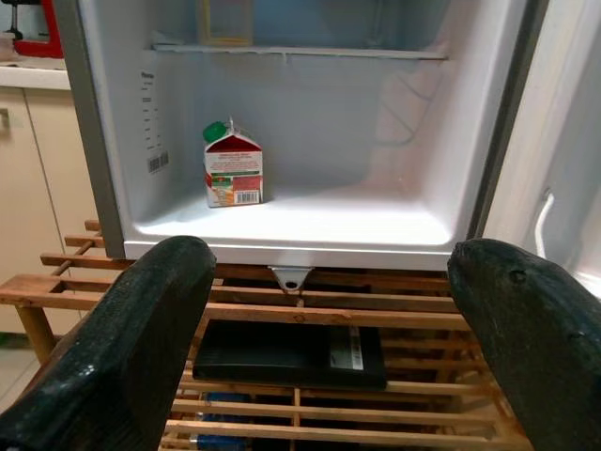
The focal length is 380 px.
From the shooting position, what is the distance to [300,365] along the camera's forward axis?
49.5 cm

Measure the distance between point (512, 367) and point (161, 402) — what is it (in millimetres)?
70

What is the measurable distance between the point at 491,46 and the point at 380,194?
23.4cm

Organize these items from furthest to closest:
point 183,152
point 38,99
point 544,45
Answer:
point 38,99
point 183,152
point 544,45

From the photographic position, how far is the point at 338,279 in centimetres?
42.8

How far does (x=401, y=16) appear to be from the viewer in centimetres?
58.9

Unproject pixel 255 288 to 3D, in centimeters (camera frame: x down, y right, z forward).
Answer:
(7.4, -4.7, 39.9)

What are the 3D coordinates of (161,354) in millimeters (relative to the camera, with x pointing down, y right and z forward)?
(25, -25, 68)

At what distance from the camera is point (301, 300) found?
39.0cm

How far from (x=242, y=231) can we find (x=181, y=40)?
244mm

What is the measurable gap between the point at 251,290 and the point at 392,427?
27.1 centimetres

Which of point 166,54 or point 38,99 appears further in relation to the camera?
point 38,99

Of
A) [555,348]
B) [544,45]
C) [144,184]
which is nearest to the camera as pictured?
[555,348]

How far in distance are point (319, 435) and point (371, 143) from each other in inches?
15.71

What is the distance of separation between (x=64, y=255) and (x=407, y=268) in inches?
15.67

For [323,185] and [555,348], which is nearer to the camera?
[555,348]

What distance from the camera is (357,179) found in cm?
57.3

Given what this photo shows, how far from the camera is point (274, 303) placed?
397 millimetres

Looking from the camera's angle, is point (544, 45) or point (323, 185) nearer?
point (544, 45)

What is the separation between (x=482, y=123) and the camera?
35.5 cm

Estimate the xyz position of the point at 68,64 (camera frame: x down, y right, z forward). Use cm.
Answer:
(-14.2, -21.3, 34.3)

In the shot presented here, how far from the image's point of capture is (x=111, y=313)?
62mm

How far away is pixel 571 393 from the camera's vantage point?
0.201ft
